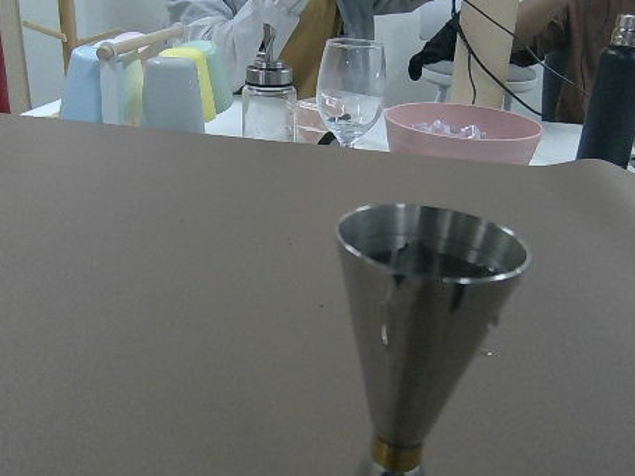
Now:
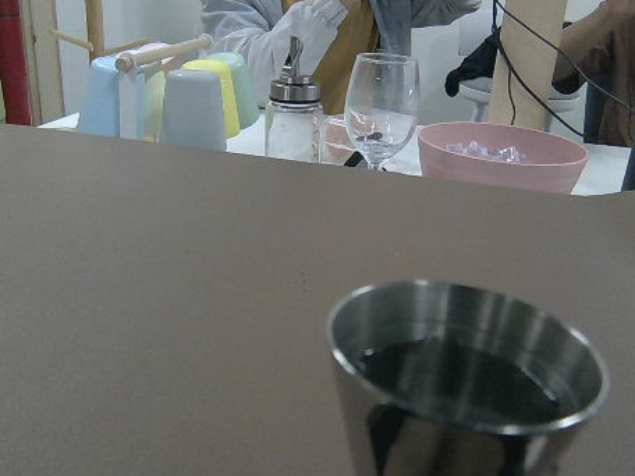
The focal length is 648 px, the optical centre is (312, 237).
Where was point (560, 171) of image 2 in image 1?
[517, 146]
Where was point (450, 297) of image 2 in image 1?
[420, 215]
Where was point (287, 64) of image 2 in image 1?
[261, 50]
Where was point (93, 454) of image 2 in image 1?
[123, 384]
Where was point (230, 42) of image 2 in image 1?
[194, 30]
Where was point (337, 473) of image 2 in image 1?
[330, 391]
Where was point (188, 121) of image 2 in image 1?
[168, 107]
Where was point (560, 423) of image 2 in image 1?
[496, 277]
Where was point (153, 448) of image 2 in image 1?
[173, 378]
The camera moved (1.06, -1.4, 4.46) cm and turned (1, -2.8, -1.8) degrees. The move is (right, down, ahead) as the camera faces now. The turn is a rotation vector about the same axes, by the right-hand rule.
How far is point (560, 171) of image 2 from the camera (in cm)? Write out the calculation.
Same point in image 1: (517, 146)
Lens distortion: small
With the camera's turn undone = (517, 146) rotated by (-1, 2.8, 1.8) degrees = (555, 163)
Parallax in y = 163 - 171 = -8 px, too small to triangulate
Depth ≈ 68.1 cm
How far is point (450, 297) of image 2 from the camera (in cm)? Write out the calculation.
Same point in image 1: (420, 215)
Lens distortion: small
With the camera's turn undone = (420, 215) rotated by (-1, 2.8, 1.8) degrees = (453, 230)
Parallax in y = 230 - 297 = -67 px
Pixels from centre = 230 - 237 = -7 px
Depth = (focal length * move down - pixels from centre * move ahead) / parallax = (648 * (-1.4) - (-7) * 4.46) / (-67) = (-907.2 - (-31.22)) / (-67) = -875.98 / (-67) = 13.1 cm
